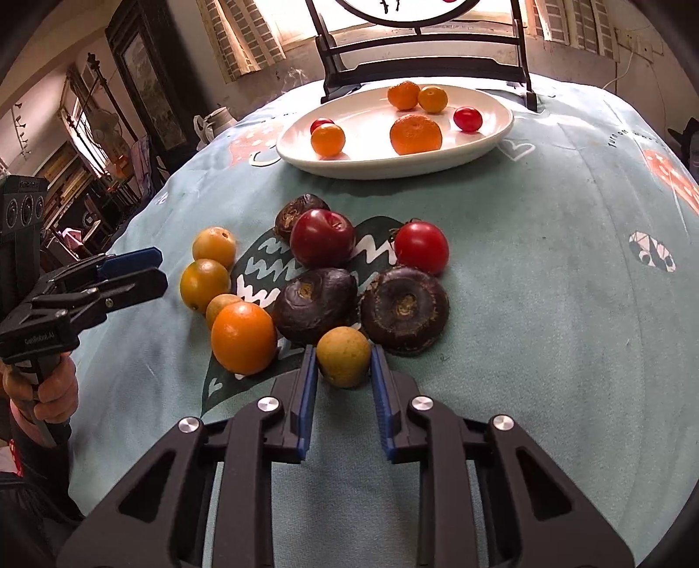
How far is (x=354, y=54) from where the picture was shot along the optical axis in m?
0.80

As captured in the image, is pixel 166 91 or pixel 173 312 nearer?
pixel 173 312

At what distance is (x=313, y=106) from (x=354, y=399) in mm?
497

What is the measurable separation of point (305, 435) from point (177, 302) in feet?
0.61

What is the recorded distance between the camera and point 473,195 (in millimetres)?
173

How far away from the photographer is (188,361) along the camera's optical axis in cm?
16.0

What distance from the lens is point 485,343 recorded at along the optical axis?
11.3 cm

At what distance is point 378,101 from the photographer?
31.6 centimetres

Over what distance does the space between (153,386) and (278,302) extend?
130mm

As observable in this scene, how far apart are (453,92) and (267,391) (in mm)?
382

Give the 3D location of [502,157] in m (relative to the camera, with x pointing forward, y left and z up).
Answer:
(0.193, -0.141, 0.115)

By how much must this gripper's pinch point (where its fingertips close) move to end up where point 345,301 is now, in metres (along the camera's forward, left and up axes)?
(0.005, 0.001, 0.028)

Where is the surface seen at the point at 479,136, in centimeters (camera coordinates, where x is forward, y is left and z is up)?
(21.4, -13.2, 14.8)

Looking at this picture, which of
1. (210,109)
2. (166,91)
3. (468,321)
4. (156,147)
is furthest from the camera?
(156,147)

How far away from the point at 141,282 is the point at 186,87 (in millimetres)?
1619

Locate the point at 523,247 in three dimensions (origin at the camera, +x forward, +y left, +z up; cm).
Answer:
(13.6, -10.7, 2.3)

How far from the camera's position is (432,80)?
0.39 meters

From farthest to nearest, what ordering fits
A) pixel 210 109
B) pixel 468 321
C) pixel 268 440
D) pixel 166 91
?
pixel 210 109, pixel 166 91, pixel 468 321, pixel 268 440

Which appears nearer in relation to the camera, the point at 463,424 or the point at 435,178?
the point at 463,424

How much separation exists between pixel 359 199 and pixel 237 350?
14.2 centimetres

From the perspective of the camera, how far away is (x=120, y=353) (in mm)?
188

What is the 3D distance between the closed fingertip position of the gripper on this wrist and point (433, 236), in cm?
7.7

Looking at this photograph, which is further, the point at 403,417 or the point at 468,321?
the point at 468,321

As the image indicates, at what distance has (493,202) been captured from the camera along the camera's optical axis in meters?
0.16

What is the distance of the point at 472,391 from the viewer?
103 millimetres

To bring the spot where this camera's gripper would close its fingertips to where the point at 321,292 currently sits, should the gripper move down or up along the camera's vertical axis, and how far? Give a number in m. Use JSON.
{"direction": "up", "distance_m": 0.033}

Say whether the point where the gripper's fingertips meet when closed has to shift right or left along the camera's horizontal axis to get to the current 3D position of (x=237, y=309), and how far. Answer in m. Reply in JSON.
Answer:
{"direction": "left", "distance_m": 0.058}
